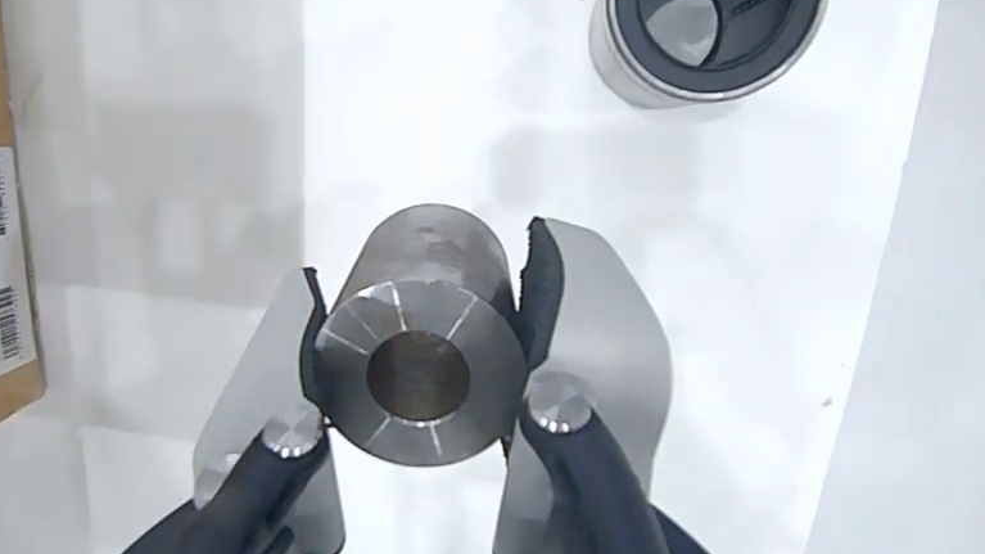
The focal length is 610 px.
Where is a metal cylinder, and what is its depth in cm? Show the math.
Pixel: (418, 343)
Opposite edges: (316, 346), (512, 326)
Size in pixels = √((512 - 316)² + (346 - 326)²) = 197 px
True size ≈ 3.3 cm
Distance = focal length · true size / size in pixels = 610 · 3.3 / 197 = 10.2 cm
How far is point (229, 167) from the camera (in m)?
0.252
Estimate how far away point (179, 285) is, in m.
0.270
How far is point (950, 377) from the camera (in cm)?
75.2
